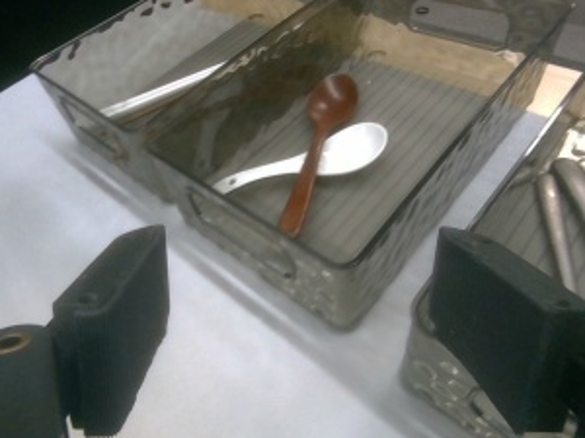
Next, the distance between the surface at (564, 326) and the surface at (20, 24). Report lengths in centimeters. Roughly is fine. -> My estimate is 71 centimeters.
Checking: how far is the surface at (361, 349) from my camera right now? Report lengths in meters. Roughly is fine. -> It's 0.24 meters away.
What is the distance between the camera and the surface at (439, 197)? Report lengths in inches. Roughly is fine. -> About 10 inches from the camera.
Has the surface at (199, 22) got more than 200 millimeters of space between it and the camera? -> yes
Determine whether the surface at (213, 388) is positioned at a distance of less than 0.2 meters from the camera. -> no
